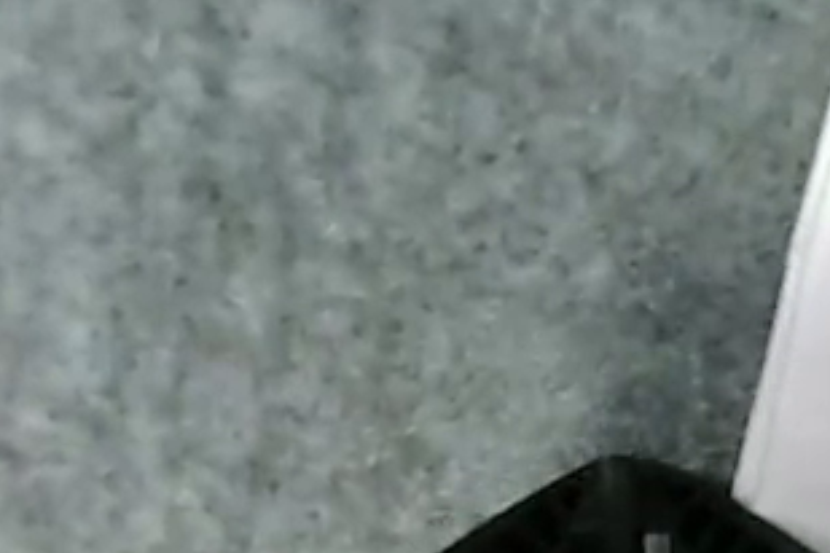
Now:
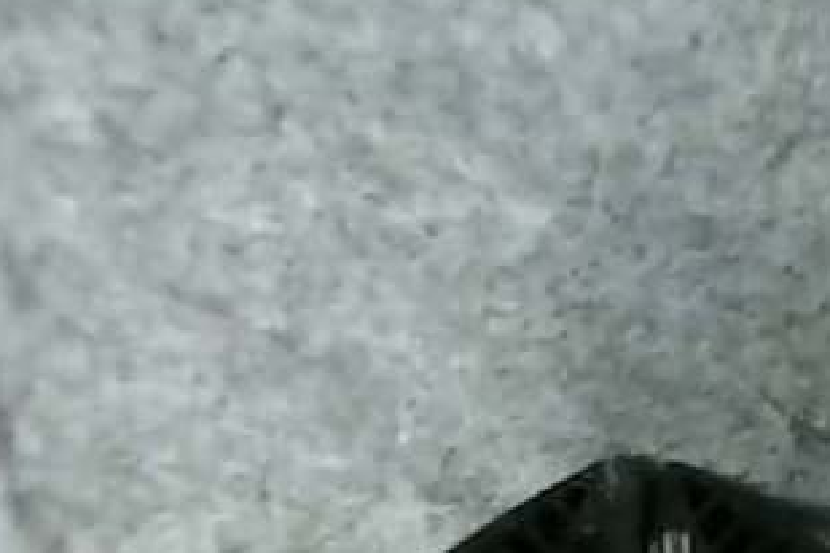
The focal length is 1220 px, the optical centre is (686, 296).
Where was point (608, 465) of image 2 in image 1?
moved
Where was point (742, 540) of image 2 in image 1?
on the gripper
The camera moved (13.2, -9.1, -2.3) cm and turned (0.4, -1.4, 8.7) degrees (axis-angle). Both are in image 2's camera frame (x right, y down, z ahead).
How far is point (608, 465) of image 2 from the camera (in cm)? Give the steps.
Match in image 1: it moved, so can't triangulate
Estimated depth ~ 11.4 cm
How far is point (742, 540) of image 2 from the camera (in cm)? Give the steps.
Match in image 1: it moves with the camera, so can't triangulate
Estimated depth ~ 10.8 cm
